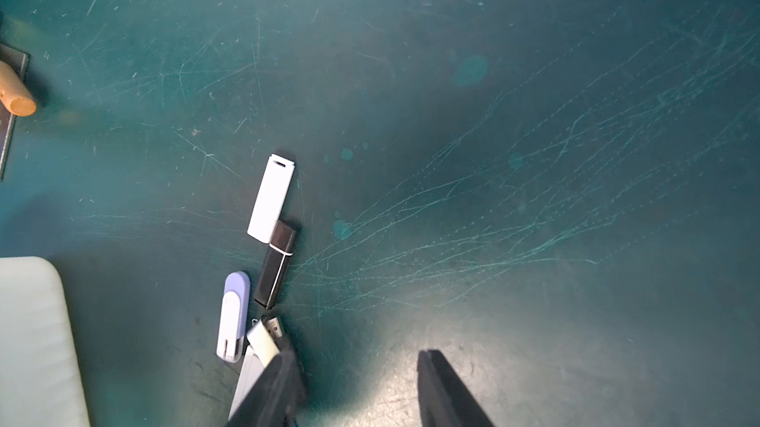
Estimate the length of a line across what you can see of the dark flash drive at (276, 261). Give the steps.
Actual size ≈ 5.7 cm
Edge pixels: (262, 305), (289, 224)
Size in the image = √((289 − 262)² + (305 − 224)²) = 85 px
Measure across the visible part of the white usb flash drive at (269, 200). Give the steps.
Actual size ≈ 5.8 cm
Edge pixels: (257, 239), (283, 158)
Size in the image = √((283 − 257)² + (239 − 158)²) = 85 px
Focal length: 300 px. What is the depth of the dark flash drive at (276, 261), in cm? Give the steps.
Distance = focal length × actual size ÷ size in the image = 300 × 5.7 ÷ 85 = 20.1 cm
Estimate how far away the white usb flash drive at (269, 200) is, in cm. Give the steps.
Distance = focal length × actual size ÷ size in the image = 300 × 5.8 ÷ 85 = 20.5 cm
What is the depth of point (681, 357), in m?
0.139
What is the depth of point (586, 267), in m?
0.154
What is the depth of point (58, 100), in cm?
32.5
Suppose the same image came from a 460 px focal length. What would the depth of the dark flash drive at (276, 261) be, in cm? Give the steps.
Distance = focal length × actual size ÷ size in the image = 460 × 5.7 ÷ 85 = 30.8 cm
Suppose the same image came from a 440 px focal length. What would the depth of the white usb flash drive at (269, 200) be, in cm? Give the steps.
Distance = focal length × actual size ÷ size in the image = 440 × 5.8 ÷ 85 = 30.0 cm
